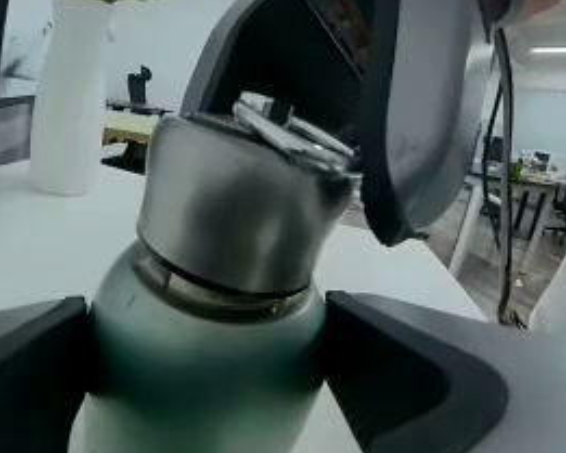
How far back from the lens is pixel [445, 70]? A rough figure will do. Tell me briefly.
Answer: 7 cm, roughly.
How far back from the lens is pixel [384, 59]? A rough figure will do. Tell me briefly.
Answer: 7 cm, roughly.
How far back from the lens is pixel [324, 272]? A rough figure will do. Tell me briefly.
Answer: 36 cm, roughly.
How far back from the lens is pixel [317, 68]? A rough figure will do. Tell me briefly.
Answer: 14 cm, roughly.
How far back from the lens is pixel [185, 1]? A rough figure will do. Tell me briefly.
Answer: 362 cm, roughly.
